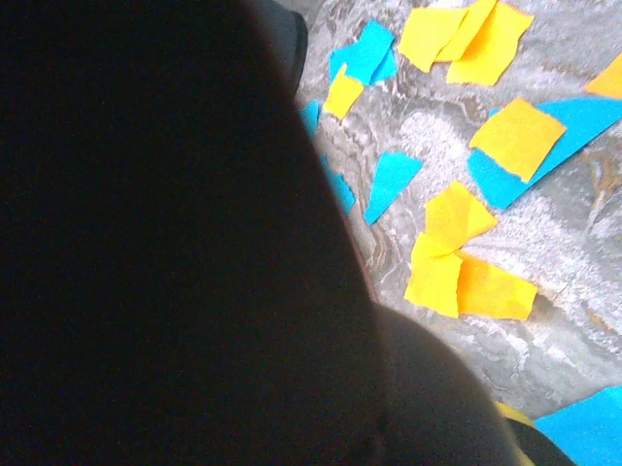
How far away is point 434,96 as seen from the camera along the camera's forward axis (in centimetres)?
29.5

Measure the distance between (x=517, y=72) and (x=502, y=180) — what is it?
73 mm

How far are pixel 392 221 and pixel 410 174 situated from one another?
40 millimetres

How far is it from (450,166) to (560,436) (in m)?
0.17

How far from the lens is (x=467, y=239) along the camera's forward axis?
24.5 cm

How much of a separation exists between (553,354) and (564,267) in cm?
4.5

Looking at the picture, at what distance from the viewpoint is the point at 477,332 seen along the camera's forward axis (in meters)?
0.23

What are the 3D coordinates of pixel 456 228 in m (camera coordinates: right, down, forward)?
(0.096, -0.003, 0.253)

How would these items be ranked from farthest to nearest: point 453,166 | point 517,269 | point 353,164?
point 353,164
point 453,166
point 517,269

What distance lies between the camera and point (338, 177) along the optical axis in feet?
1.22

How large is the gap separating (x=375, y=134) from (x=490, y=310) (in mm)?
186

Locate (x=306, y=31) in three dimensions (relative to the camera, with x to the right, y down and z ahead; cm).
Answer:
(-0.7, -26.7, 49.8)

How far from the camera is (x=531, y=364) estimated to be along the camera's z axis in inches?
7.82

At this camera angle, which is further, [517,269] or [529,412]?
[517,269]

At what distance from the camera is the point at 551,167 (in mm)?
209

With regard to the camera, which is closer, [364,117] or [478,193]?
[478,193]

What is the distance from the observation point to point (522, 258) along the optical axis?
0.21 m

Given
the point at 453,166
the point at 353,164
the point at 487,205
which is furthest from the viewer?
the point at 353,164

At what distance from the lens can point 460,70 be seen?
27.8cm

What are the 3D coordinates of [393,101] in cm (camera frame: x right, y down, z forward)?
(7.1, -11.6, 33.3)

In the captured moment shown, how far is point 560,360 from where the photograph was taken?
0.19m

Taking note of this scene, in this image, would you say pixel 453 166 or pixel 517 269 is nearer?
pixel 517 269

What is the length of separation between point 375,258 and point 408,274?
0.120 ft
